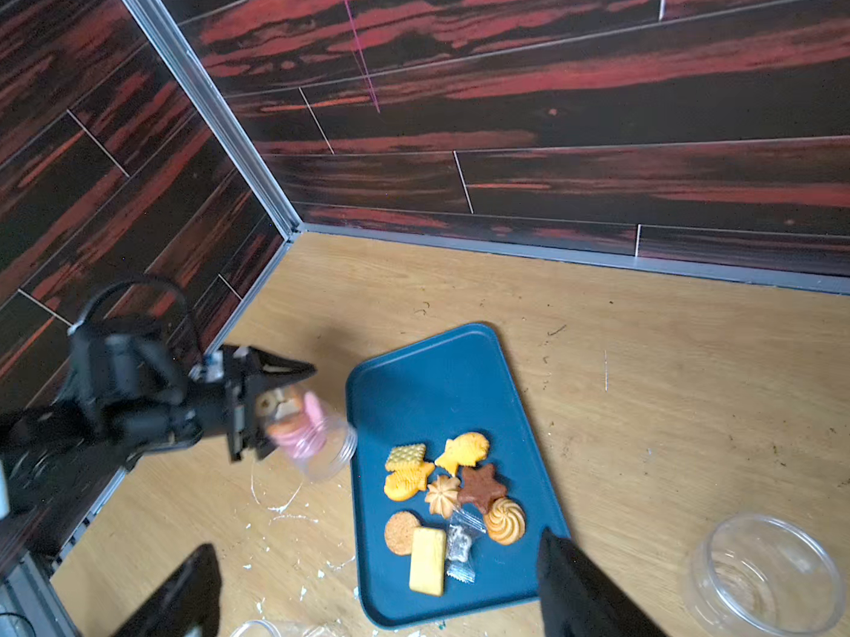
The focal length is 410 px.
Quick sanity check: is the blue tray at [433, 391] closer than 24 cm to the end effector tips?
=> No.
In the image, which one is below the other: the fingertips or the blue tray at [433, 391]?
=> The fingertips.
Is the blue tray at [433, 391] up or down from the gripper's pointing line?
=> Down.
